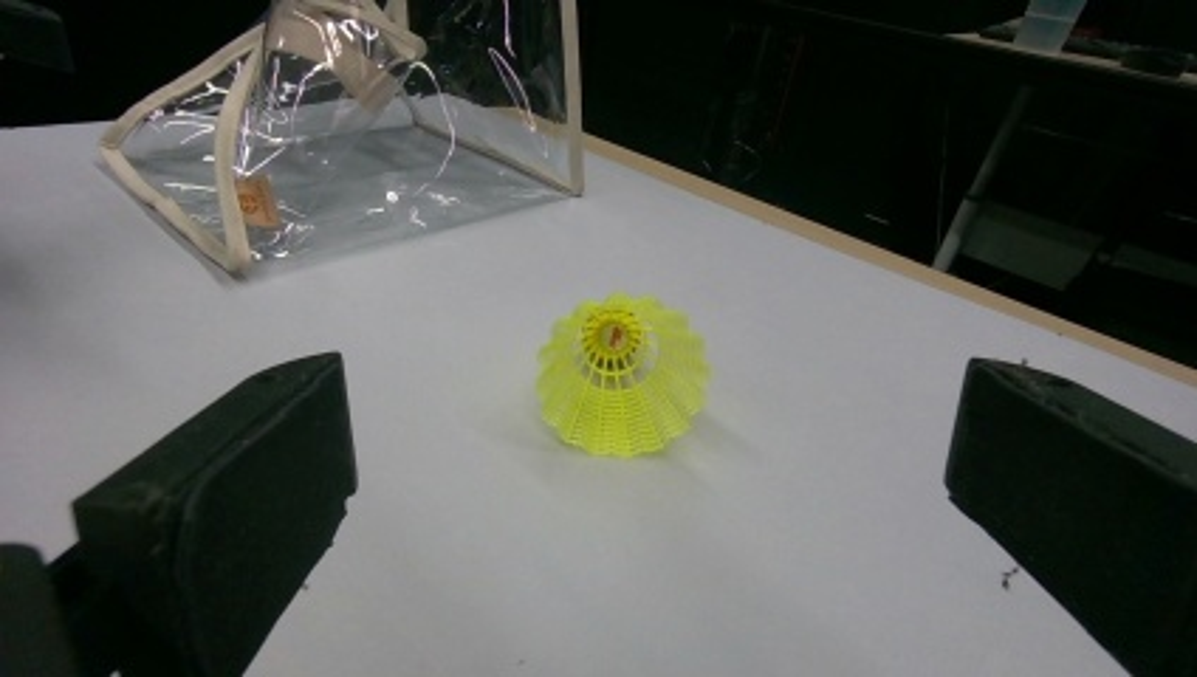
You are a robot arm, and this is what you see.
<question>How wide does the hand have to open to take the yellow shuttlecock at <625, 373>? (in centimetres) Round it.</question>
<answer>~6 cm</answer>
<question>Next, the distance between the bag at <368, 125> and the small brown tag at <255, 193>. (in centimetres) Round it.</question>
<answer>~12 cm</answer>
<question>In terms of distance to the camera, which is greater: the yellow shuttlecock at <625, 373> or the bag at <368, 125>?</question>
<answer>The bag</answer>
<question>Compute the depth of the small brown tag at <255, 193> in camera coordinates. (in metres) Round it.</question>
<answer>~0.33 m</answer>
